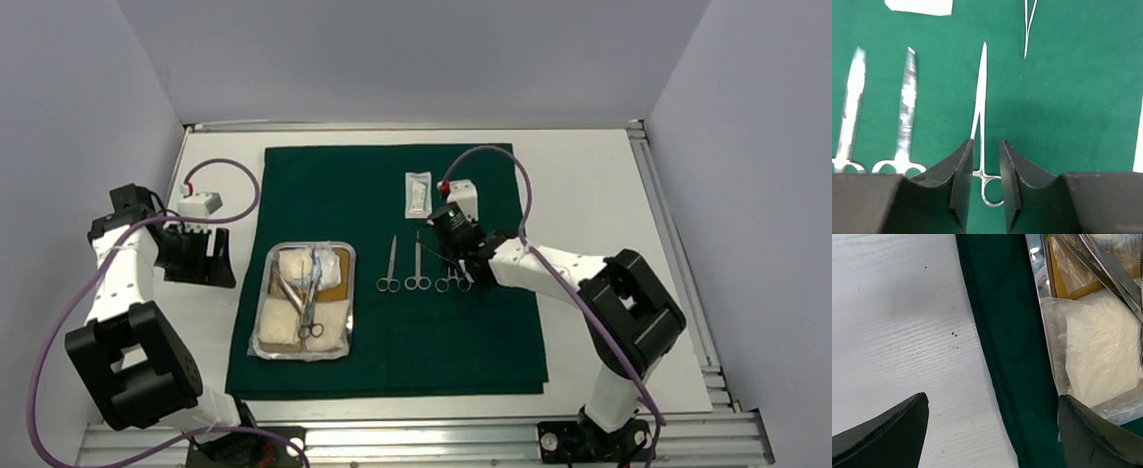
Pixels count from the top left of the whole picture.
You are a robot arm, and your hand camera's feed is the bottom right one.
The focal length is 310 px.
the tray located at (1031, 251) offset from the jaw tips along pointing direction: 10.6 cm
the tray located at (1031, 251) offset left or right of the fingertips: right by 2.1 cm
